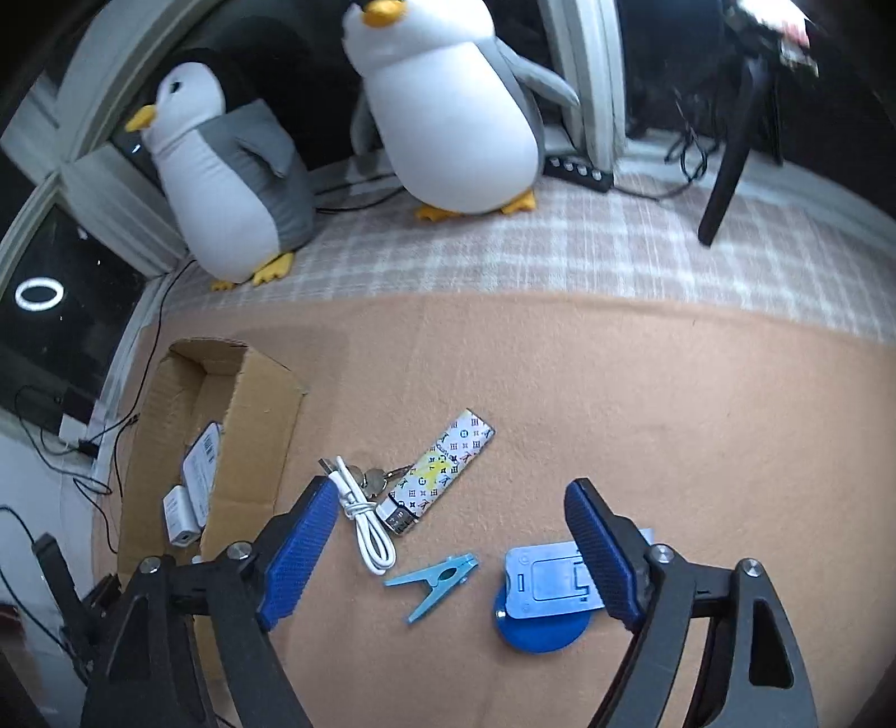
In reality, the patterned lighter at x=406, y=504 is 2.3 centimetres wide.
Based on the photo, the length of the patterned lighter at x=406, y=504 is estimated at 8.2 centimetres.
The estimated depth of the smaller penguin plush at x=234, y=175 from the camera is 23.8 centimetres.
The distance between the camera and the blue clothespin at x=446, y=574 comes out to 16.7 centimetres.
